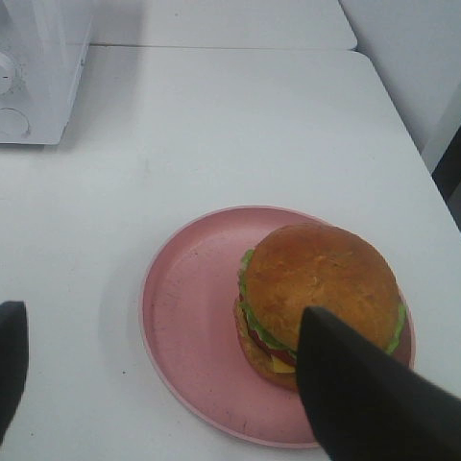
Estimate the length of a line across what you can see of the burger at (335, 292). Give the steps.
Actual size ~ 11.1 cm
Edge pixels: (237, 327), (393, 273)
Size in the image = sqrt((393 - 237)**2 + (327 - 273)**2) = 165 px
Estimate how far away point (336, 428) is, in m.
0.100
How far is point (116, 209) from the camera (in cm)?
47.9
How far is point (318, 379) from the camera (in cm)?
10.8
